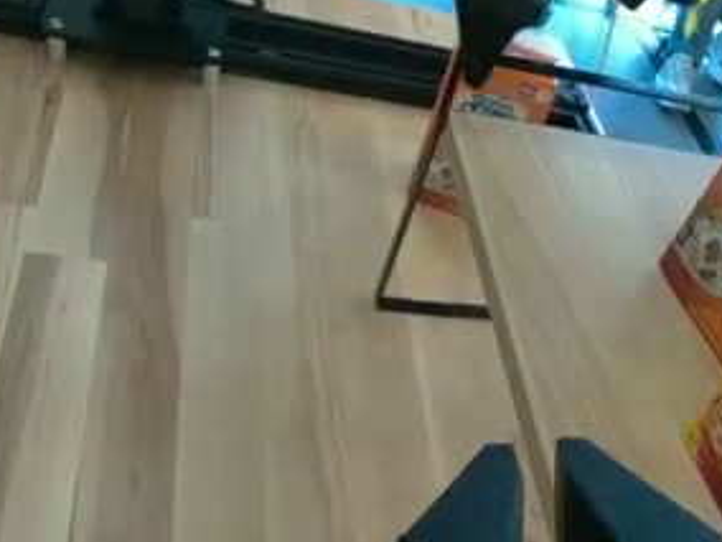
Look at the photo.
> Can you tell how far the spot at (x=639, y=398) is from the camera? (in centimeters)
31.1 centimeters
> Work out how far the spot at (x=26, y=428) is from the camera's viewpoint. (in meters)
0.412 meters
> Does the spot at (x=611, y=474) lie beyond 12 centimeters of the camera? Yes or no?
No
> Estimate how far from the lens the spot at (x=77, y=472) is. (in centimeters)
40.1 centimeters
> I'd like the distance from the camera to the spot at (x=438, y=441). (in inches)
18.2 inches
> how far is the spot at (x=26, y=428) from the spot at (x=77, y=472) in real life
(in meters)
0.034 meters
